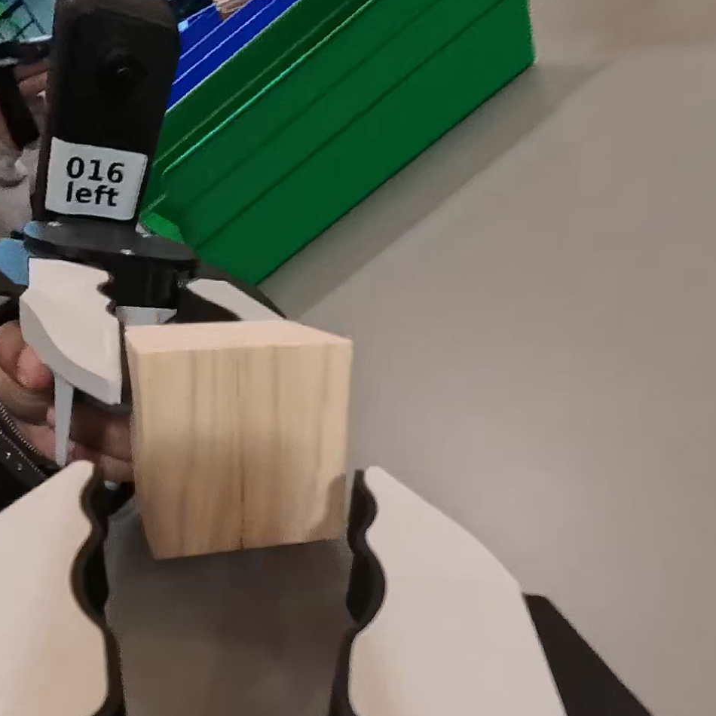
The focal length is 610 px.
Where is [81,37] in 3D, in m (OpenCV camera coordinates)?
(-0.101, -0.108, 0.229)

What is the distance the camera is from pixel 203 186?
415mm

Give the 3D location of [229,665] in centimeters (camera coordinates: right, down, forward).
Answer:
(-5.0, 11.9, 20.9)

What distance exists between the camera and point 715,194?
0.31m

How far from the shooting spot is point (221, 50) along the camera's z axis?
0.78m

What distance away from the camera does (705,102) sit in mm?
378

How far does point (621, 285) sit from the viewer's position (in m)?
0.29

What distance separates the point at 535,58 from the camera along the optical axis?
528 mm

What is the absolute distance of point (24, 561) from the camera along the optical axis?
82 millimetres

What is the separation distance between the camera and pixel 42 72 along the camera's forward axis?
33.17 inches

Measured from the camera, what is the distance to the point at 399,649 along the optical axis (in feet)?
0.26
